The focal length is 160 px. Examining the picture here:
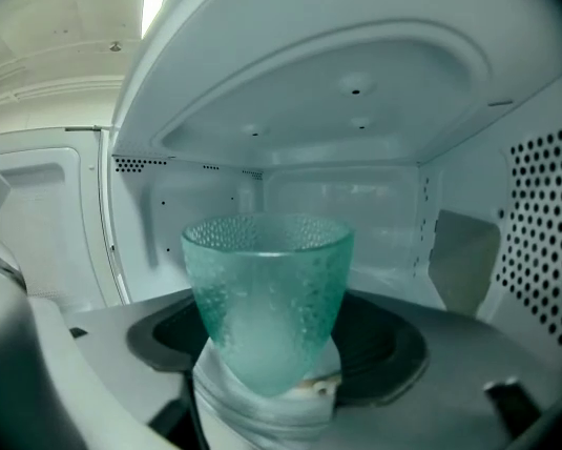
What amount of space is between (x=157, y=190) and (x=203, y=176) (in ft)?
0.24

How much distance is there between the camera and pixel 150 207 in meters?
0.15

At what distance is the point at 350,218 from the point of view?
0.821 feet

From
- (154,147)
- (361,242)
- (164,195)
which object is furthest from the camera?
(361,242)

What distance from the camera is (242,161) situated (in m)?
0.23

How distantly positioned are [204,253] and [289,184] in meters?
0.27

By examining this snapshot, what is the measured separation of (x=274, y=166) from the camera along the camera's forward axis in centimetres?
27.1

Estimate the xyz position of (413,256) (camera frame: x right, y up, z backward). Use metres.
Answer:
(0.197, -0.049, -0.201)

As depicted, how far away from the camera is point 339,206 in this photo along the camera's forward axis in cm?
25.6

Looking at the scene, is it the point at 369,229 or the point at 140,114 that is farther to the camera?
the point at 369,229

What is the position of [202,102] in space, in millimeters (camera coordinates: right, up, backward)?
(-37, 58, -57)

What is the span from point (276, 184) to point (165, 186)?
0.20m

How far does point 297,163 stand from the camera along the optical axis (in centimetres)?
24.1

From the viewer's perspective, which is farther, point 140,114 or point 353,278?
point 353,278

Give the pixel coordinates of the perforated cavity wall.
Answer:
(554,230)

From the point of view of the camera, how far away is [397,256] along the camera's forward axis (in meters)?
0.22

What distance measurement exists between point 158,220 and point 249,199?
0.573 ft

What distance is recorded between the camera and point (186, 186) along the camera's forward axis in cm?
19.0
